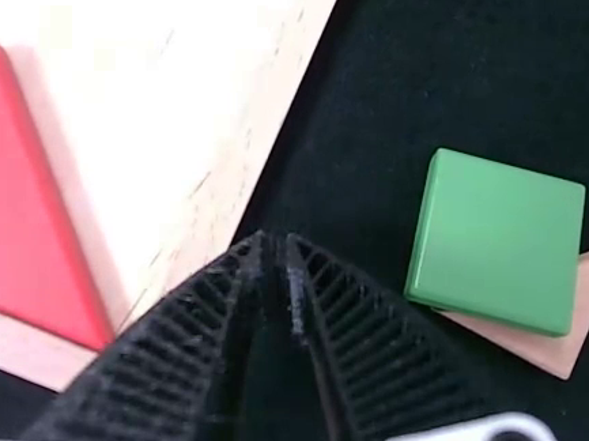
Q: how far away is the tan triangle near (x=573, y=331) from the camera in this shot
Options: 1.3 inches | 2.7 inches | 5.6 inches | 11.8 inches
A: 5.6 inches
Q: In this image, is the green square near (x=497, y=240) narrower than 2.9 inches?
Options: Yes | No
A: Yes
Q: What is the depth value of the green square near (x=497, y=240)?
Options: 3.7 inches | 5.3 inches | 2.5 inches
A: 5.3 inches
